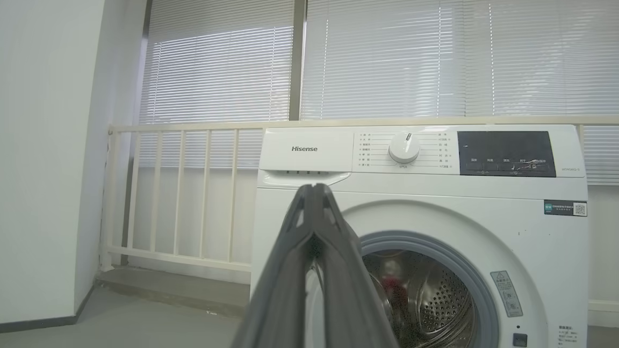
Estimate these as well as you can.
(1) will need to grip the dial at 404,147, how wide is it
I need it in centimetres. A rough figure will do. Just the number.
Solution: 5
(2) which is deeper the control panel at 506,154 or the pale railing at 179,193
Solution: pale railing
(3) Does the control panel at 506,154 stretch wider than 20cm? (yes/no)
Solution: No
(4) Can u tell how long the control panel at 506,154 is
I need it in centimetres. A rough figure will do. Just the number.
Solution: 15
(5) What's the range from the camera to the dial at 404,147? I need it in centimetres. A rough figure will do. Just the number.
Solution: 48
